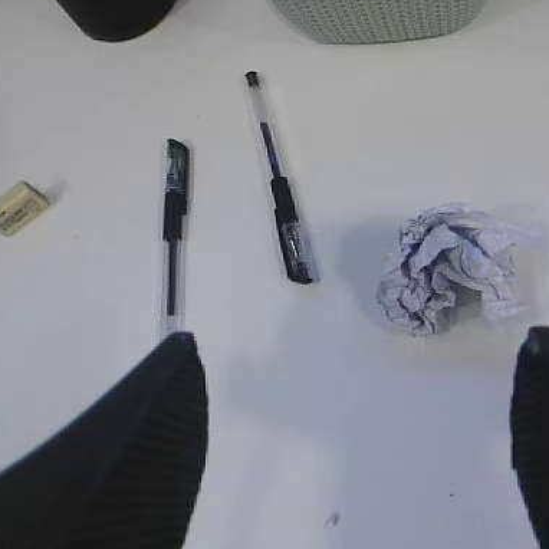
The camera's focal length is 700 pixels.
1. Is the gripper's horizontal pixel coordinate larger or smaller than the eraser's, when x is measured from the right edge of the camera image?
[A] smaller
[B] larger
[A] smaller
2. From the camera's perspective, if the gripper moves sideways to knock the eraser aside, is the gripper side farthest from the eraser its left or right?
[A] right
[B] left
[A] right
